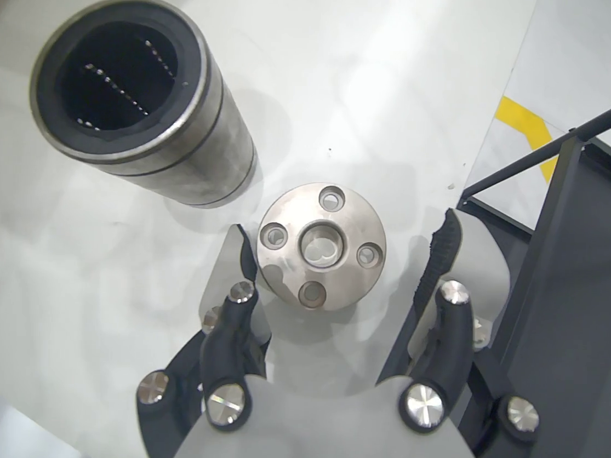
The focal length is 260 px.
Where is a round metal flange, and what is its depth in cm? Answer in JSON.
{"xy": [321, 247], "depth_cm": 11.3}
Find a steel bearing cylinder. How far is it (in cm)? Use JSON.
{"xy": [143, 105], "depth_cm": 10.1}
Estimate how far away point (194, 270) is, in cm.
13.2
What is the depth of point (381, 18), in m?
0.153
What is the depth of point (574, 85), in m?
0.945
